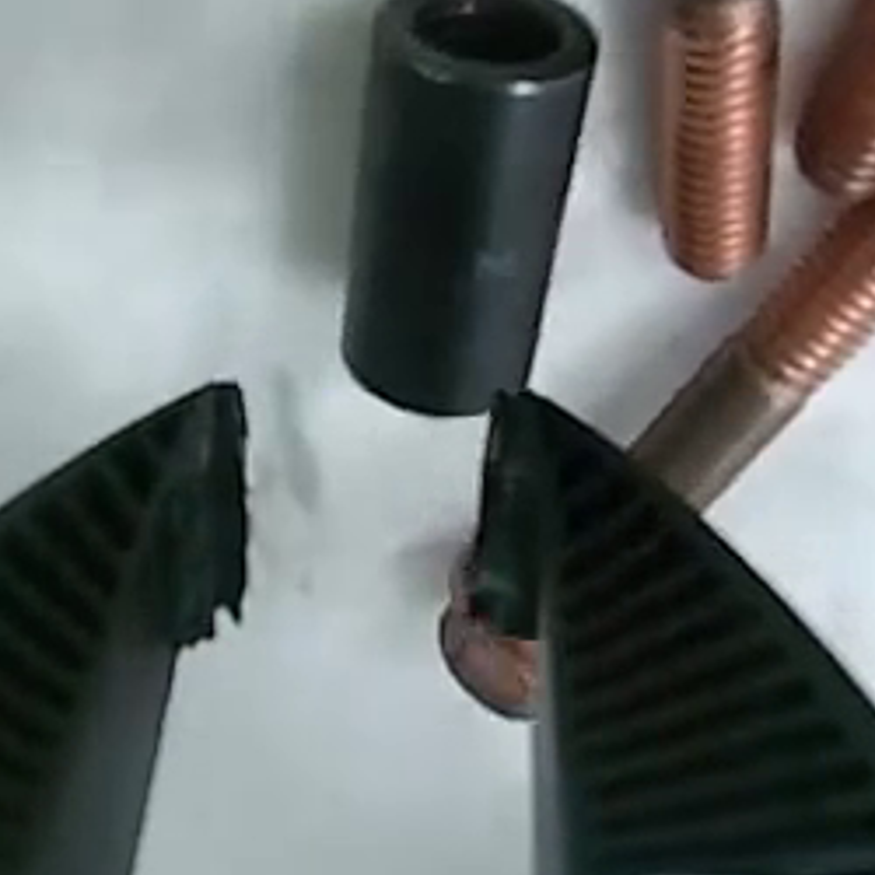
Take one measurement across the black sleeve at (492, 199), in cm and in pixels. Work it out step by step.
Physical size ≈ 1.9 cm
Edges: (358, 181), (566, 209)
Size in pixels = √((566 - 358)² + (209 - 181)²) = 210 px
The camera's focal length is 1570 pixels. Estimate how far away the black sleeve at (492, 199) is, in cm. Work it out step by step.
Distance from the camera = focal length · physical size / size in pixels = 1570 · 1.9 / 210 = 14.2 cm
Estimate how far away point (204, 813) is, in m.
0.20
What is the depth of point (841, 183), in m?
0.14
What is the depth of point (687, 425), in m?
0.16
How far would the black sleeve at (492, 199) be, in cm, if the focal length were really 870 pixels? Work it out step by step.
Distance from the camera = focal length · physical size / size in pixels = 870 · 1.9 / 210 = 7.9 cm
